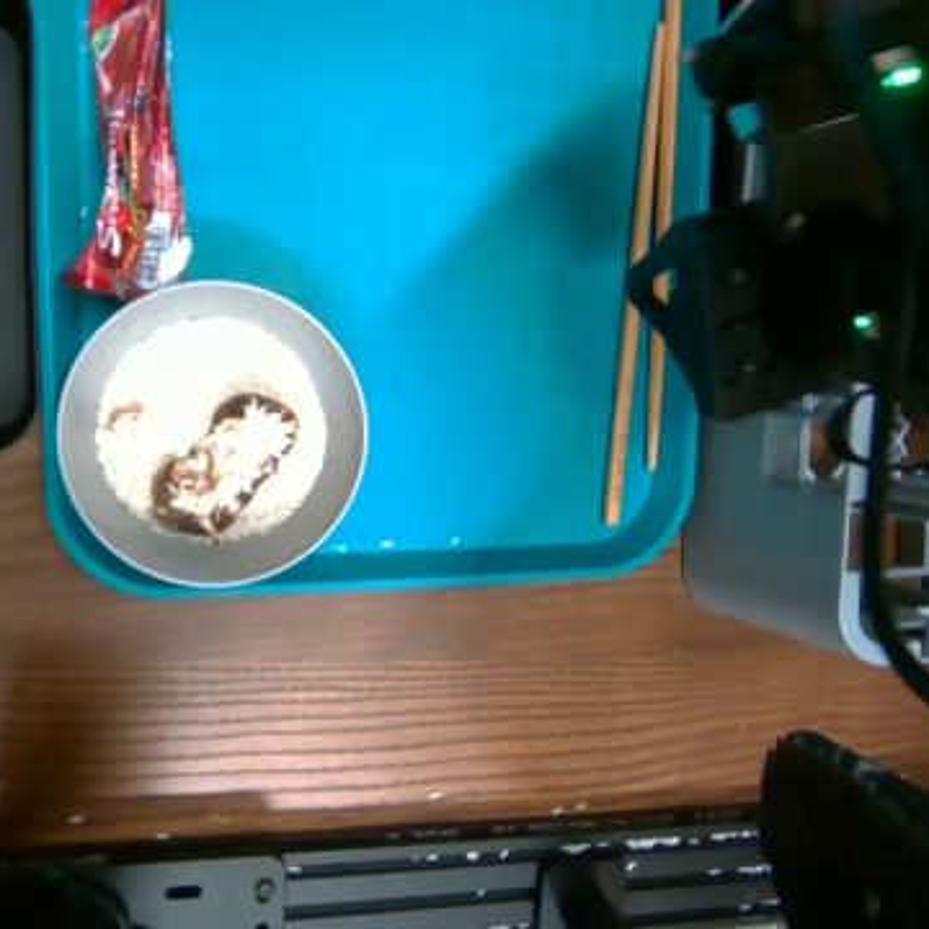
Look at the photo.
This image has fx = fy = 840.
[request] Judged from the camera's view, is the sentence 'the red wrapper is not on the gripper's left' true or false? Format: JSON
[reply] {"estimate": "false"}
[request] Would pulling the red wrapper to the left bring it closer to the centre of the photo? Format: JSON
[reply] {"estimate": "no"}
